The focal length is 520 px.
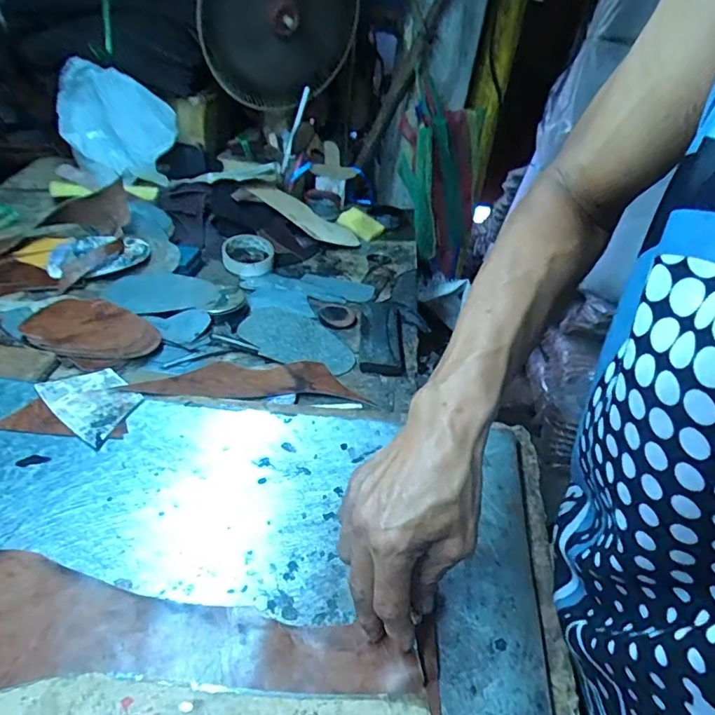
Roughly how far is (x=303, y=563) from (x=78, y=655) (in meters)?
0.16

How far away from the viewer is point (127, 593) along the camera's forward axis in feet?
1.25

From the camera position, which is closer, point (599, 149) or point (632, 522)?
point (632, 522)

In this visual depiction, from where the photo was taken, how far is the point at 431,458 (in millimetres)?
318

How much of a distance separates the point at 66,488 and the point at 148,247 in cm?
46.9

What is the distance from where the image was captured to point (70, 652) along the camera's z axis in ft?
1.14

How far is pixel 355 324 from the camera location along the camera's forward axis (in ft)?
2.38

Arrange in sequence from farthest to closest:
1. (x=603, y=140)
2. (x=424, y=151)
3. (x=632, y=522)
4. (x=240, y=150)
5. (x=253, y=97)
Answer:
(x=240, y=150)
(x=253, y=97)
(x=424, y=151)
(x=603, y=140)
(x=632, y=522)

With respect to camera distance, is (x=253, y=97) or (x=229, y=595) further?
(x=253, y=97)

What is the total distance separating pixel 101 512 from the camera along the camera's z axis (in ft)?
1.43

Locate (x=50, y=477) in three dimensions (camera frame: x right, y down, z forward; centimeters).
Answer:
(-27.4, 10.7, 46.5)

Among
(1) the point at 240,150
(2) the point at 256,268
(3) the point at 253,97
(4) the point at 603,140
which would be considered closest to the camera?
(4) the point at 603,140

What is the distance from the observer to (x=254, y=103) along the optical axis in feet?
3.65

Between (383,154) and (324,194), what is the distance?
0.809 ft

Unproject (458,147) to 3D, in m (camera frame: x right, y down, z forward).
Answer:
(0.209, -0.433, 1.072)

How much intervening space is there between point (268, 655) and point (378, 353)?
1.240 ft

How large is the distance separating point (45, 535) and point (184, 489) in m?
0.11

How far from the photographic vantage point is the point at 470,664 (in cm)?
34.7

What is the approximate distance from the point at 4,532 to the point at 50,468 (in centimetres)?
6.7

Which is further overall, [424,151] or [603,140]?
[424,151]

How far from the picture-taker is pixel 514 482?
466 mm

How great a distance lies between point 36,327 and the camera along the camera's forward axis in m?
0.64

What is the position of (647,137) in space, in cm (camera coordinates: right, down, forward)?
(16.8, -12.7, 30.1)
